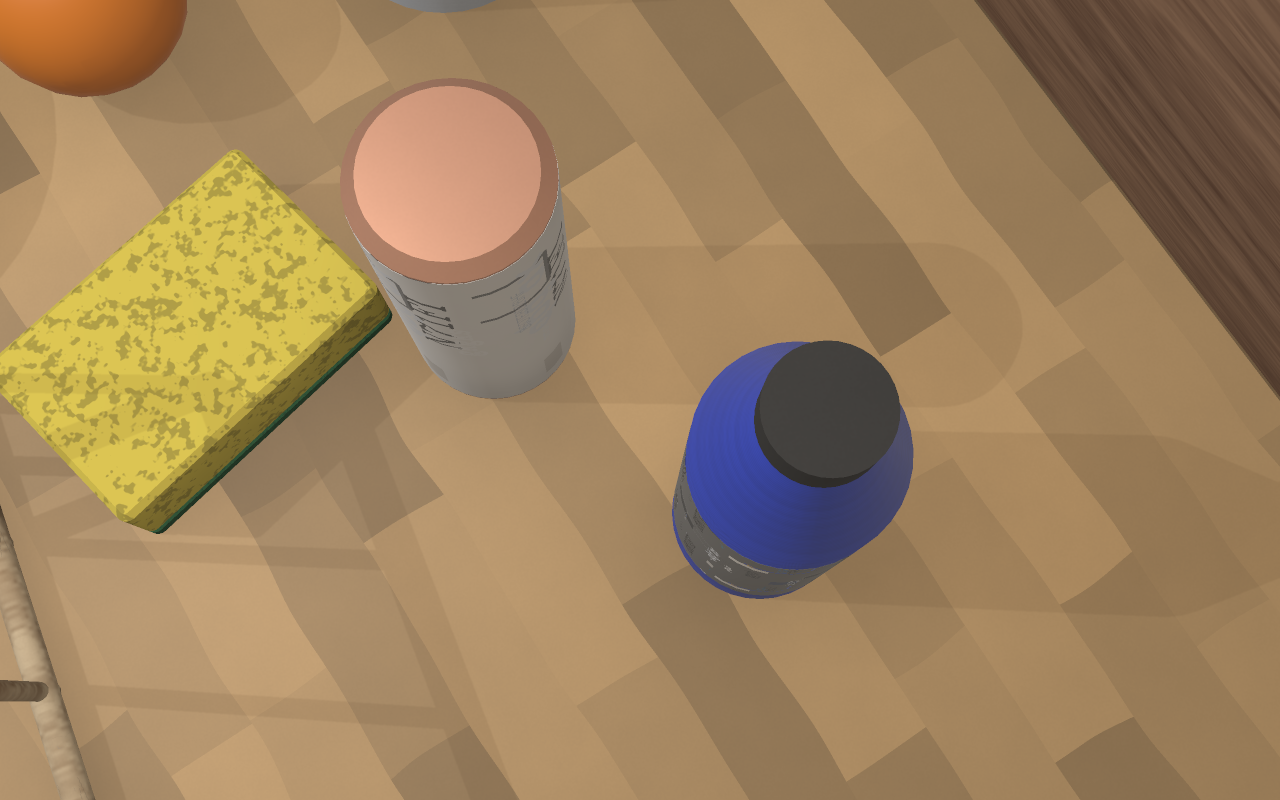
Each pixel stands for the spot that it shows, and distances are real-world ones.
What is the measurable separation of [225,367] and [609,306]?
4.94 inches

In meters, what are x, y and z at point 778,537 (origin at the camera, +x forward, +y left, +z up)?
(0.328, -0.033, -0.033)

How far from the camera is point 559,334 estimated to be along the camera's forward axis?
0.424m

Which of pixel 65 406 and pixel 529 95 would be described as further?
pixel 529 95

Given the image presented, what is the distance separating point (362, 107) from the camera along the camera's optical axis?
47.9 cm

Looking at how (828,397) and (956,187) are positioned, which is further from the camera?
(956,187)

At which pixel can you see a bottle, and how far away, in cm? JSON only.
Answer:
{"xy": [790, 467], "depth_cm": 29.4}

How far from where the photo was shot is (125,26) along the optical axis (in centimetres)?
43.5

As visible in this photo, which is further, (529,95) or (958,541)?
(529,95)

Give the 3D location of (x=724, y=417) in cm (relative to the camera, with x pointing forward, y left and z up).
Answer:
(32.8, -2.0, -0.4)

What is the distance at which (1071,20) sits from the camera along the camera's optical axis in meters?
0.509

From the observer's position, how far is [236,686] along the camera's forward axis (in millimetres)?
436

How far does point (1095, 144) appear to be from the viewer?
543 millimetres

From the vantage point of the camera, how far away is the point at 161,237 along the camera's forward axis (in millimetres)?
434

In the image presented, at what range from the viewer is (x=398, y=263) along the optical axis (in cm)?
33.0

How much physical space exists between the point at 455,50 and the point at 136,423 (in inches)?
6.66

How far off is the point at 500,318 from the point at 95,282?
0.148 m

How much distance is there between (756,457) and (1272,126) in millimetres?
240
